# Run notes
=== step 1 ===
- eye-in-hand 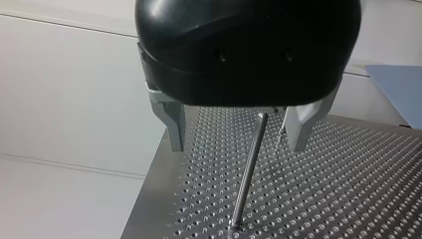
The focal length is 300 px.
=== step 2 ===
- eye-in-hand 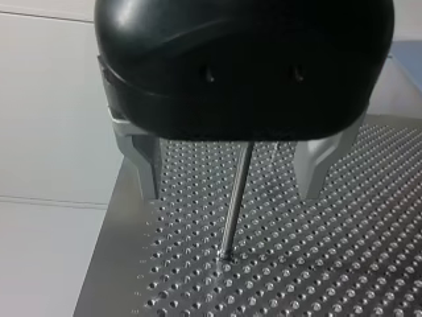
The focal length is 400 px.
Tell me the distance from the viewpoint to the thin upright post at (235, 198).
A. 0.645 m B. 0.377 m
B. 0.377 m
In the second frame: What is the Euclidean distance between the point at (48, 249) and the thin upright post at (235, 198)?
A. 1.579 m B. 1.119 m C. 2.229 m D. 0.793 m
B. 1.119 m
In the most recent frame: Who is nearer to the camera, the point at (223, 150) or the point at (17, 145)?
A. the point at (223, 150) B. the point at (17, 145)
A. the point at (223, 150)
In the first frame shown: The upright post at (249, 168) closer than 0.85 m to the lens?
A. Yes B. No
A. Yes
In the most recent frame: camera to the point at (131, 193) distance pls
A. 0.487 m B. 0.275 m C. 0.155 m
A. 0.487 m
